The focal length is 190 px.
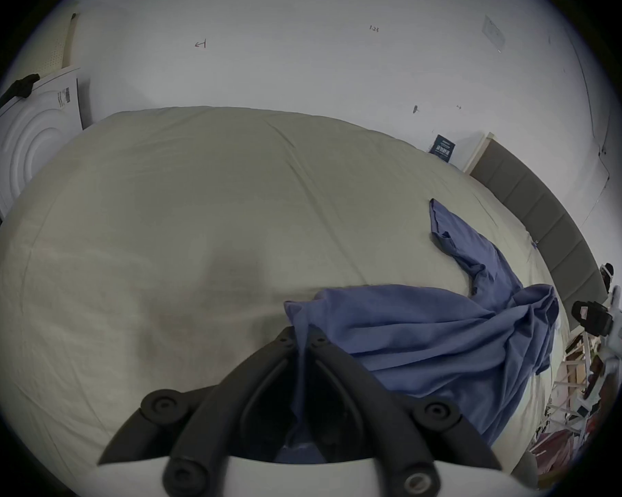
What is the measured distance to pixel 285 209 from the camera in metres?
0.220

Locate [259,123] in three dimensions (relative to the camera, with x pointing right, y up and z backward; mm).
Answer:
(-131, 324, -423)

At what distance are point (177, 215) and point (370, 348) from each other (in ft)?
0.733

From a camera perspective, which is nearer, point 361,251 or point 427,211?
point 361,251

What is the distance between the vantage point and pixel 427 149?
88.4 cm

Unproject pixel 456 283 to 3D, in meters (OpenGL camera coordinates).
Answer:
(0.207, -0.049, -0.223)

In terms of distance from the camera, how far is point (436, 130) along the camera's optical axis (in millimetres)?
795

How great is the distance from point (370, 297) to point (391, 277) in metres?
0.050

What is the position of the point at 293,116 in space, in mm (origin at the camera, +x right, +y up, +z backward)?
(-54, 431, -540)

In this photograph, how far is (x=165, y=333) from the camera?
0.349 ft

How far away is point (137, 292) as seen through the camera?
115mm

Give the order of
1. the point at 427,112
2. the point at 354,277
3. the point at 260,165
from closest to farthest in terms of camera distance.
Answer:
the point at 354,277
the point at 260,165
the point at 427,112

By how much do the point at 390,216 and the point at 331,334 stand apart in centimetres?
20.7

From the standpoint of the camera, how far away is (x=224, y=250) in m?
0.165

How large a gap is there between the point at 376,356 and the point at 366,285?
0.227ft

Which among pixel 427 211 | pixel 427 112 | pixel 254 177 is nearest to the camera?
pixel 254 177

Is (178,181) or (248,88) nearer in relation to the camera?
(178,181)

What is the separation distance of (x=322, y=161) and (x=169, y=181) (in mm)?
257

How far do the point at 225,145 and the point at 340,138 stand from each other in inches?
12.35

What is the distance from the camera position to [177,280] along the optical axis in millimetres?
134

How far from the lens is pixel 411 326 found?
0.493 feet

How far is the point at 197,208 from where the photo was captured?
0.188m
